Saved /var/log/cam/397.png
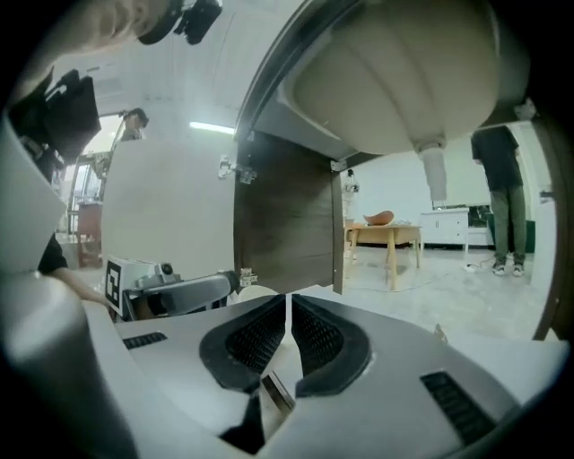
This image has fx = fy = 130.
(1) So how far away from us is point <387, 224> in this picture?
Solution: Roughly 834 mm.
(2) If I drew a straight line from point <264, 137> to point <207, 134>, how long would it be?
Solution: Roughly 177 mm.
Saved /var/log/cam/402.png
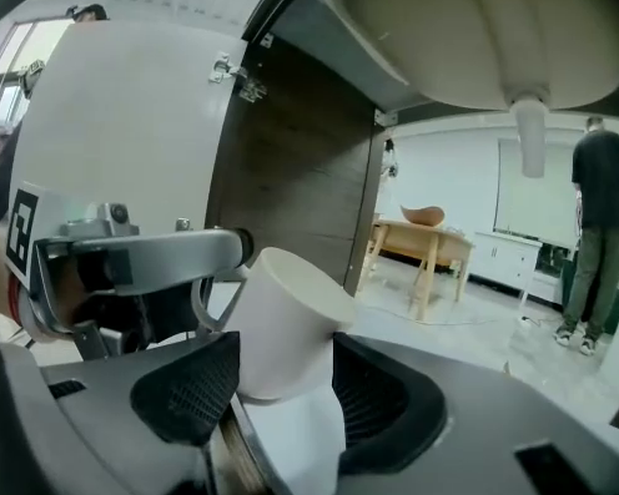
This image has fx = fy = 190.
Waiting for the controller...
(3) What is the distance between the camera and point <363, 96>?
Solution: Roughly 440 mm.
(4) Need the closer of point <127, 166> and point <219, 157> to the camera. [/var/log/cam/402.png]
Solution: Point <127, 166>.
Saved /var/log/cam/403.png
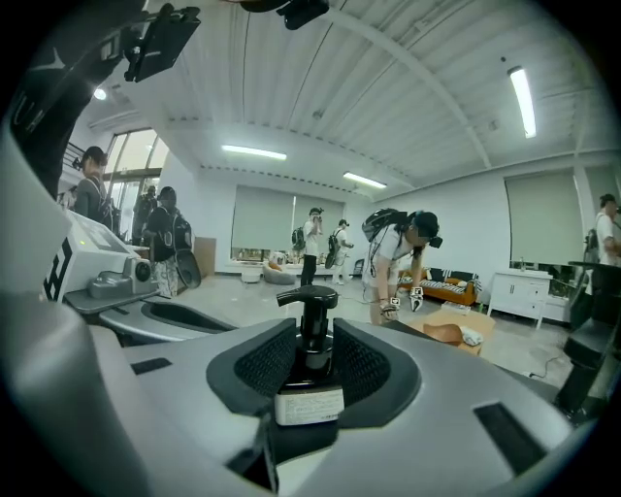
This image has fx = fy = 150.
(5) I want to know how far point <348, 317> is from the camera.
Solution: Roughly 2075 mm.
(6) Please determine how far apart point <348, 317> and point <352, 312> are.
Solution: Roughly 198 mm.
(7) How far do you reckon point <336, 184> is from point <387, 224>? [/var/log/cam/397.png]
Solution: Roughly 593 mm.
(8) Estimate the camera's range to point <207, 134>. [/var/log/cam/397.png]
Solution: Roughly 284 mm.
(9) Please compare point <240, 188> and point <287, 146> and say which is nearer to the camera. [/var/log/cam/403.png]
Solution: Point <287, 146>.
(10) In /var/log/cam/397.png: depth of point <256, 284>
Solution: Roughly 369 mm.
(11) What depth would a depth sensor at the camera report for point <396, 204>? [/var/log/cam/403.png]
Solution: Roughly 3975 mm.
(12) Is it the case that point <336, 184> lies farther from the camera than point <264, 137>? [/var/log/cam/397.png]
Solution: Yes.
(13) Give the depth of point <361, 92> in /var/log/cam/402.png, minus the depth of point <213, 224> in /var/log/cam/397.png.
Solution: 134 mm.
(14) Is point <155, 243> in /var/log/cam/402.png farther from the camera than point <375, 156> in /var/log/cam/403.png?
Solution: No.
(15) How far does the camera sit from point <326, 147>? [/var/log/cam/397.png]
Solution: Roughly 471 mm.
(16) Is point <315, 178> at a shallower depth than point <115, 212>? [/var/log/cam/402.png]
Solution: No.
